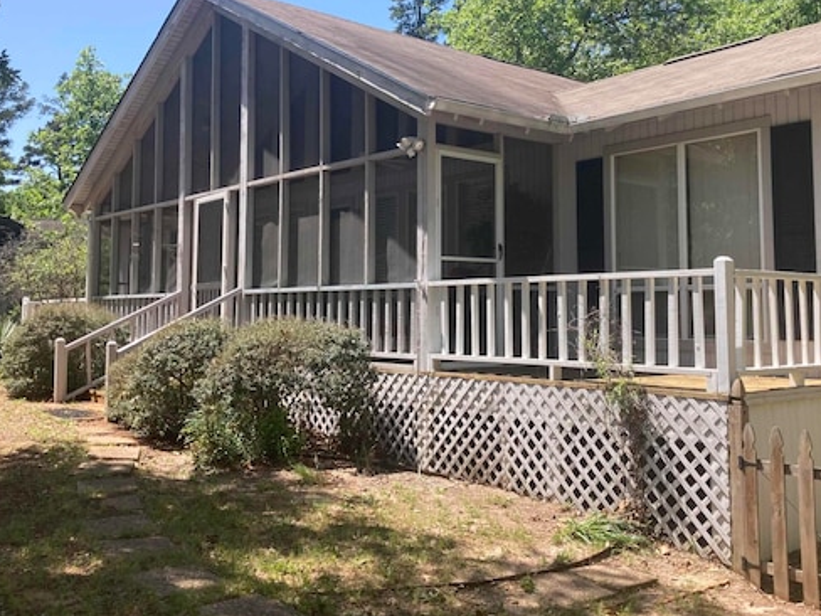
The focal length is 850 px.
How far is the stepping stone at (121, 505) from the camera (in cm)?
668.6
